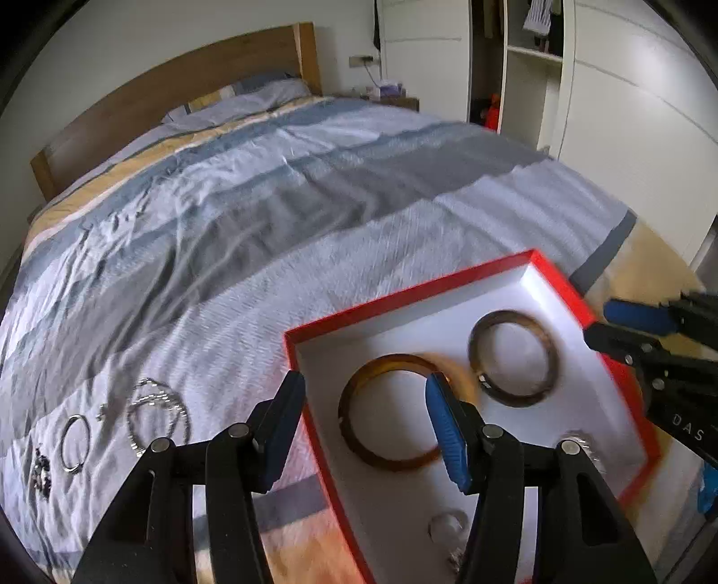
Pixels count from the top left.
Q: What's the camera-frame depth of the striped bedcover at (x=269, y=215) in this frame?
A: 12.4 inches
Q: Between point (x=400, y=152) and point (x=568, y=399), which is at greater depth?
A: point (x=400, y=152)
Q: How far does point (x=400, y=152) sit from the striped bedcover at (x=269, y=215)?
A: 10.1 inches
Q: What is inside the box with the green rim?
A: The rim is red; it holds rings and some shiny items.
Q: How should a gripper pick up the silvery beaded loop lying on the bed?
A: Pinch a section of it gently and lift slowly so it doesn't snag or slip.
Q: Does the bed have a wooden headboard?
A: Yes, there is a wooden headboard at the far end of the bed.
